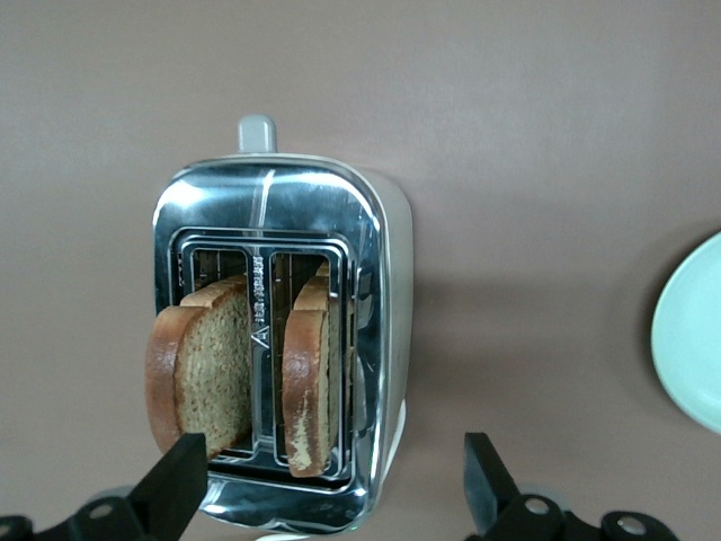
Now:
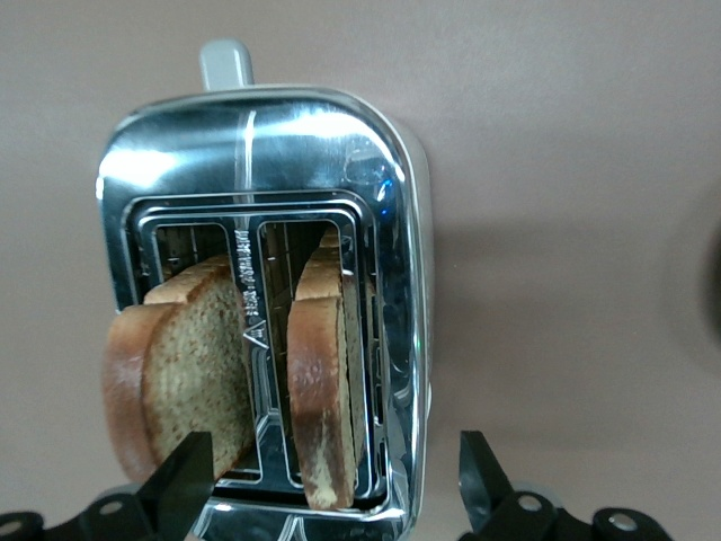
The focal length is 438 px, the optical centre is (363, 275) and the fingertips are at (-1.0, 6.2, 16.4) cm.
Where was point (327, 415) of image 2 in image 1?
[308, 392]
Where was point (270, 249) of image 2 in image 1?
[278, 273]
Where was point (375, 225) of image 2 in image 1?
[356, 261]
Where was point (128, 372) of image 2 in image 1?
[167, 353]
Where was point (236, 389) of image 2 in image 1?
[239, 382]
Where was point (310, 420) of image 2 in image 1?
[295, 396]
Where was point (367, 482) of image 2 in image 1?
[337, 466]
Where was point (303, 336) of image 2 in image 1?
[296, 334]
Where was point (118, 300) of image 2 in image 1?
[157, 303]
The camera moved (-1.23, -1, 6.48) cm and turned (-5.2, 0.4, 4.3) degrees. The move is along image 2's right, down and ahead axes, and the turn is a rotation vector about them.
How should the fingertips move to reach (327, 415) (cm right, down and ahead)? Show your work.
Same point in image 1: (308, 392)
Lens distortion: small
Corrected for the turn = (308, 392) rotated by (5.2, -0.4, -4.3) degrees = (313, 354)
Disparity in y = 354 - 415 = -61 px
Pixels from centre = 354 - 275 = 79 px
Depth = (focal length * move down - pixels from centre * move ahead) / disparity = (438 * (-1) - 79 * 6.48) / (-61) = (-438 - 511.92) / (-61) = -949.92 / (-61) = 15.6 cm
Right of the camera = (x - centre x) * depth / focal length = (327 - 363) * 15.6 / 438 = -1.3 cm
Down from the camera = (y - centre y) * depth / focal length = (415 - 275) * 15.6 / 438 = 5.0 cm
From the fingertips = (right, down, depth) - fingertips = (-1.3, 5.0, 15.6) - (-1.0, 6.2, 16.4) = (-0.3, -1.2, -0.8) cm
Between the fingers? maybe
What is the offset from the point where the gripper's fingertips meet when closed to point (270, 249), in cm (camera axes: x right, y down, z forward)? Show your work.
Same point in image 1: (278, 273)
Lens distortion: small
Corrected for the turn = (278, 273) rotated by (5.2, -0.4, -4.3) degrees = (273, 240)
Disparity in y = 240 - 249 = -9 px, too small to triangulate
Estimated depth ≈ 20.0 cm
Right of the camera = (x - centre x) * depth / focal length = (270 - 363) * 20.0 / 438 = -4.2 cm
Down from the camera = (y - centre y) * depth / focal length = (249 - 275) * 20.0 / 438 = -1.2 cm
From the fingertips = (right, down, depth) - fingertips = (-4.2, -1.2, 20.0) - (-1.0, 6.2, 16.4) = (-3.2, -7.4, 3.6) cm
Between the fingers? no
